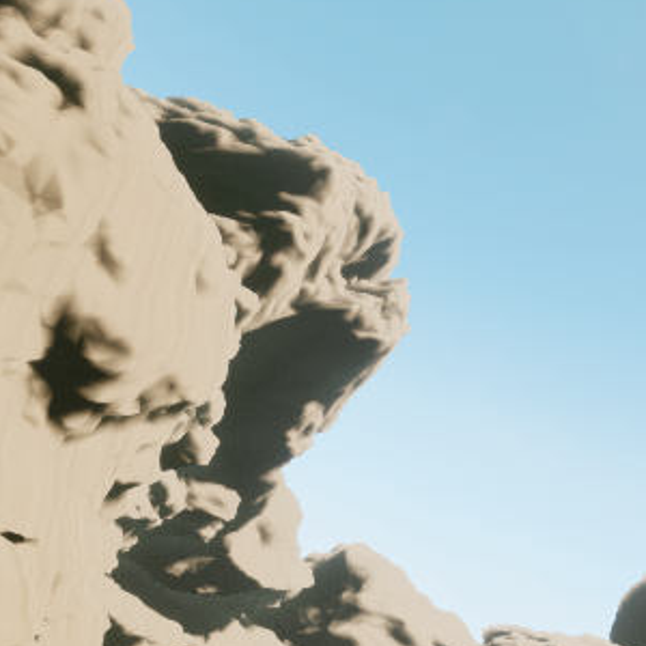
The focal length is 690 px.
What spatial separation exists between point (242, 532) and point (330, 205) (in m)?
32.4

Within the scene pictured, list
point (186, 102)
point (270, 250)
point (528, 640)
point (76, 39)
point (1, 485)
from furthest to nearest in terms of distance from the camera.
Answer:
point (528, 640), point (186, 102), point (270, 250), point (76, 39), point (1, 485)

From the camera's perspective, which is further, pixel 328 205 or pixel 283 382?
pixel 283 382

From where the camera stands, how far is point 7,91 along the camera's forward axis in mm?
24900

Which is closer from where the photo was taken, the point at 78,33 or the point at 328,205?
the point at 78,33

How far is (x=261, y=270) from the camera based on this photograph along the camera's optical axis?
46.4 m

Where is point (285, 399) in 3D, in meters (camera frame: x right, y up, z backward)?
(-2.79, -6.56, -58.28)

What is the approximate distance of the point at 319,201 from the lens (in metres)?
50.0

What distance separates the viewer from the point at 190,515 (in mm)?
55432

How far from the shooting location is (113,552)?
34.5 meters

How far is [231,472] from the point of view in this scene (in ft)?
196

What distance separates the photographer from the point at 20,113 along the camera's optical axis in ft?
77.5

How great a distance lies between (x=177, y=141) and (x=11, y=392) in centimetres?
2861

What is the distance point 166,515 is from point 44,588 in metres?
30.2

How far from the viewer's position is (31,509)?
20.5 metres

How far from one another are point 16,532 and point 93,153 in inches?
487

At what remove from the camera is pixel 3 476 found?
2008 centimetres

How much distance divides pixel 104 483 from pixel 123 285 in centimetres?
701

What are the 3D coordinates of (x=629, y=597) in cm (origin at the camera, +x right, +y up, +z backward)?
(3309, -2957, -6871)

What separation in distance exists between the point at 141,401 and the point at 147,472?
4.11 m

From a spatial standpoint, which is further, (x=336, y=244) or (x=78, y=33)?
(x=336, y=244)

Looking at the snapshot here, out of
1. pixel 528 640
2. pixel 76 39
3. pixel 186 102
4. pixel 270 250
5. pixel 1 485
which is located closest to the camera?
pixel 1 485

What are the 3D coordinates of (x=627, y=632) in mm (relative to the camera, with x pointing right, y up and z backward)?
(32239, -32660, -67238)
